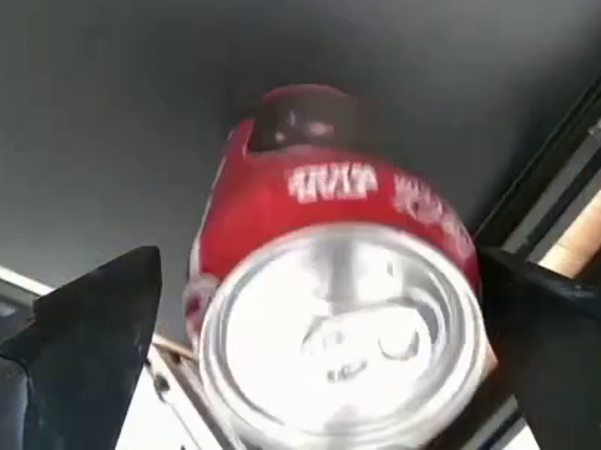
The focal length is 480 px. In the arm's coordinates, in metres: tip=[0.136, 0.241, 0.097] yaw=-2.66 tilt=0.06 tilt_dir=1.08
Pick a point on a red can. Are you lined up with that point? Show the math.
Red can: pixel (337, 304)
Spot straight below the gripper: (315, 268)
Error right in the image ~ 0.002 m
Error up in the image ~ 0.009 m, after correcting for the viewing angle (in raw pixels, the point is below the landing spot)
Image right, in the arm's axes = (cos(yaw), sin(yaw)) = (cos(-2.66), sin(-2.66)) = (-0.886, -0.463)
Image up, in the arm's axes = (-sin(yaw), cos(yaw)) = (0.463, -0.886)
Move = error right * image right + error up * image up = 0.002 * (-0.886, -0.463) + 0.009 * (0.463, -0.886) = (0.002, -0.009) m
Target = tip + move = (0.136, 0.241) + (0.002, -0.009) = (0.138, 0.232) m
Length of the move = sqrt(0.002**2 + (-0.009)**2) = 0.009 m
Lined up (within 0.02 m)? 0.009 < 0.02, so yes
